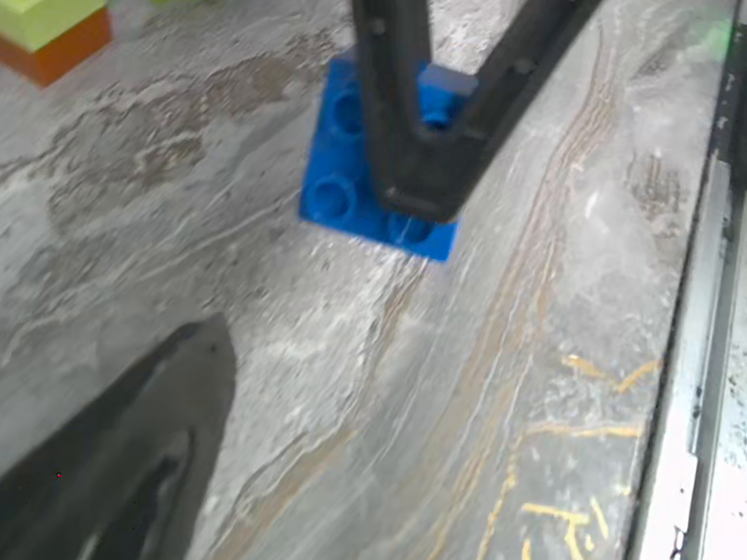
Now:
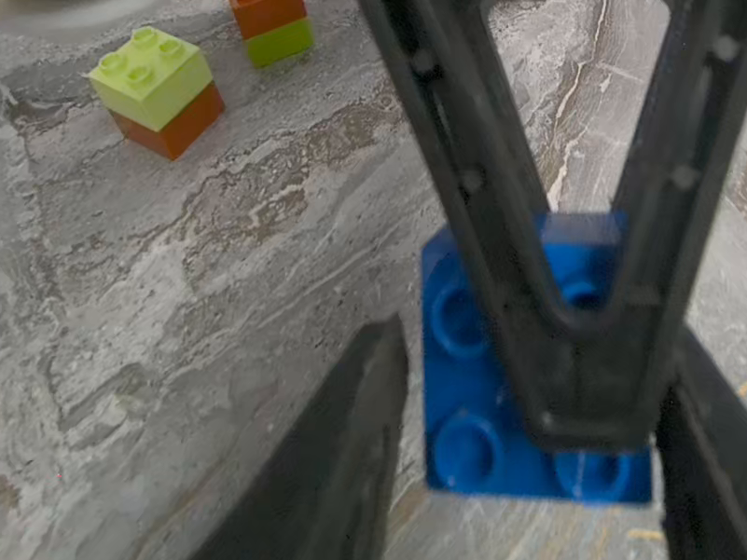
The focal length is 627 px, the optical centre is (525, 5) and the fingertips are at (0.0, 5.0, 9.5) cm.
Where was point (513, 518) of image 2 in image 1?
[408, 490]
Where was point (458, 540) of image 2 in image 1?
[349, 513]
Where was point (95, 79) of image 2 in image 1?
out of view
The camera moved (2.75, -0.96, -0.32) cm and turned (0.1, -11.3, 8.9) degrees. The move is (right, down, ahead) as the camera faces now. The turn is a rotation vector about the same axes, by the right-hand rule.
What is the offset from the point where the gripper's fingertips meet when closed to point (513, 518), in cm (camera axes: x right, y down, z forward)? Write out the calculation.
In image 1: (408, 490)
Lens distortion: small
Corrected for the turn = (408, 490) rotated by (-0.1, 11.3, -8.9) degrees = (608, 492)
Disparity in x = 608 - 513 = 95 px
Pixels from centre = 608 - 525 = 83 px
Depth = (focal length * move right - pixels from centre * move ahead) / disparity = (627 * 2.75 - 83 * (-0.32)) / 95 = (1724.25 - (-26.56)) / 95 = 1750.81 / 95 = 18.4 cm
Right of the camera ≈ -0.4 cm
Down from the camera ≈ 14.2 cm
Offset = (right, down, depth) - fingertips = (-0.4, 14.2, 18.4) - (0.0, 5.0, 9.5) = (-0.4, 9.2, 8.9) cm
Between the fingers? no
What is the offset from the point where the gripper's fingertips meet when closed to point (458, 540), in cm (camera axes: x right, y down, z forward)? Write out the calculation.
In image 1: (349, 513)
Lens distortion: small
Corrected for the turn = (349, 513) rotated by (-0.1, 11.3, -8.9) degrees = (554, 514)
Disparity in x = 554 - 458 = 96 px
Pixels from centre = 554 - 525 = 29 px
Depth = (focal length * move right - pixels from centre * move ahead) / disparity = (627 * 2.75 - 29 * (-0.32)) / 96 = (1724.25 - (-9.28)) / 96 = 1733.53 / 96 = 18.1 cm
Right of the camera ≈ -1.9 cm
Down from the camera ≈ 14.6 cm
Offset = (right, down, depth) - fingertips = (-1.9, 14.6, 18.1) - (0.0, 5.0, 9.5) = (-1.9, 9.6, 8.6) cm
Between the fingers? no
